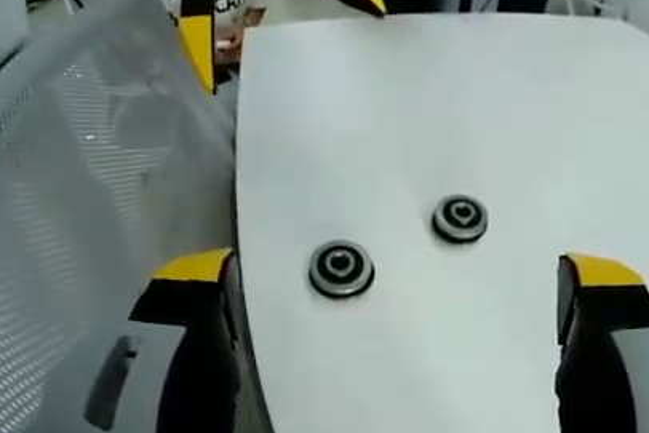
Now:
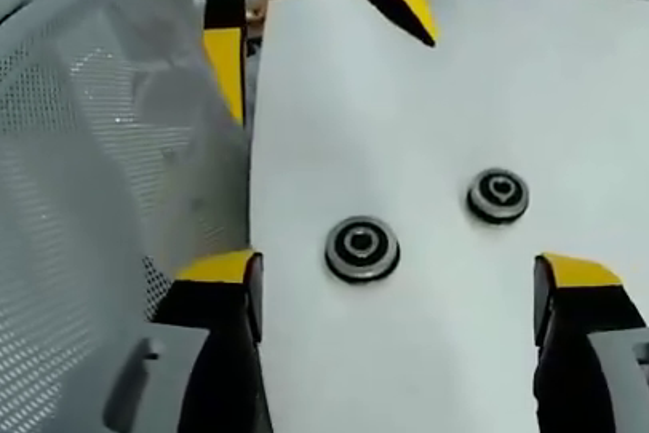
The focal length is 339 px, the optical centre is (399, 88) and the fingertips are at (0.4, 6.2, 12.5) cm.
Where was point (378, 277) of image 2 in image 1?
[356, 293]
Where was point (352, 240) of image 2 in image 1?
[332, 261]
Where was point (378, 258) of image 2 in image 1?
[355, 277]
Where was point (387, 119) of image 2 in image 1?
[357, 142]
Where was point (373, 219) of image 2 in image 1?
[349, 243]
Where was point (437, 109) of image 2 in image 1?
[405, 135]
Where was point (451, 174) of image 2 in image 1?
[419, 197]
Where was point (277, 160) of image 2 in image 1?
[259, 186]
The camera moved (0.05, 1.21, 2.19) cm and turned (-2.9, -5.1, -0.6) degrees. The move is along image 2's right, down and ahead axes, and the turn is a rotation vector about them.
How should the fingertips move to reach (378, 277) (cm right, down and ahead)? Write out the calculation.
Match in image 1: (356, 293)
Lens distortion: too large to triangulate
Estimated depth ~ 16.9 cm
Right of the camera ~ -1.2 cm
Down from the camera ~ 10.6 cm
Offset = (right, down, depth) - fingertips = (-1.2, 10.6, 16.9) - (0.4, 6.2, 12.5) = (-1.6, 4.4, 4.4) cm
Would closing now pinch that exact spot? no
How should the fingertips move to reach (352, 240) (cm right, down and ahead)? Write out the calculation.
Match in image 1: (332, 261)
Lens distortion: too large to triangulate
Estimated depth ~ 18.1 cm
Right of the camera ~ -2.7 cm
Down from the camera ~ 8.8 cm
Offset = (right, down, depth) - fingertips = (-2.7, 8.8, 18.1) - (0.4, 6.2, 12.5) = (-3.1, 2.6, 5.6) cm
Would closing now pinch that exact spot? no
